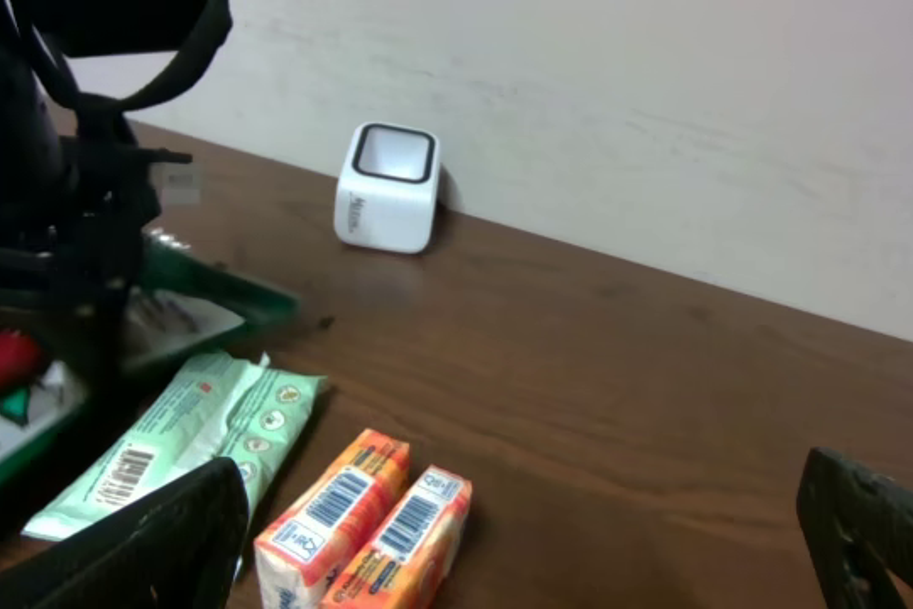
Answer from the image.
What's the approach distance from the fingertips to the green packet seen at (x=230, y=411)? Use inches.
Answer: roughly 6.3 inches
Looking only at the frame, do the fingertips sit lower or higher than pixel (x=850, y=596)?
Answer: higher
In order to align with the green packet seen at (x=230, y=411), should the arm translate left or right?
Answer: left
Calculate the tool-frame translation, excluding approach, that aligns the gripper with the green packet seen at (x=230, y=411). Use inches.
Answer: 5.8 inches left, then 3.9 inches down
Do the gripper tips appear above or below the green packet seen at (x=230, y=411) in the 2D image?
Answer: below
